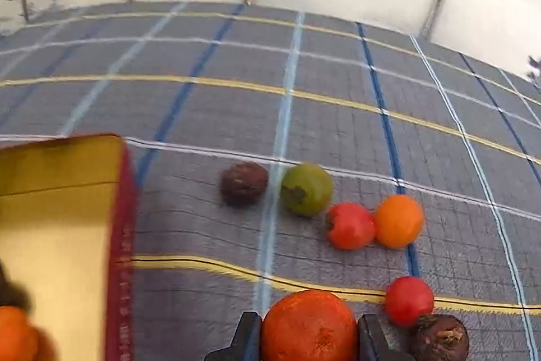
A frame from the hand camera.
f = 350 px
To stop the red tomato at (410, 297) from being pushed sideways into the dark brown fruit at (242, 185), which side of the red tomato at (410, 297) should a stopper go on, right or left, as the camera sees it? left
Suppose the robot spins its wrist half a turn around the camera's viewing axis. Would the dark brown fruit at (242, 185) then appear right or left of the dark wrinkled fruit at (438, 344)? right
The dark wrinkled fruit at (438, 344) should sit in the middle of the final image. Adding canvas is not allowed, only trimming: which side, left or right? left
In OpenGL-style texture coordinates with v = 0 at the bottom of the image, which has the greater v, the dark wrinkled fruit at (438, 344) or the dark brown fruit at (242, 185)? the dark brown fruit
If paint floods the photo upward from the bottom, does the dark brown fruit at (242, 185) stay clear of it longer than the dark wrinkled fruit at (438, 344)? yes
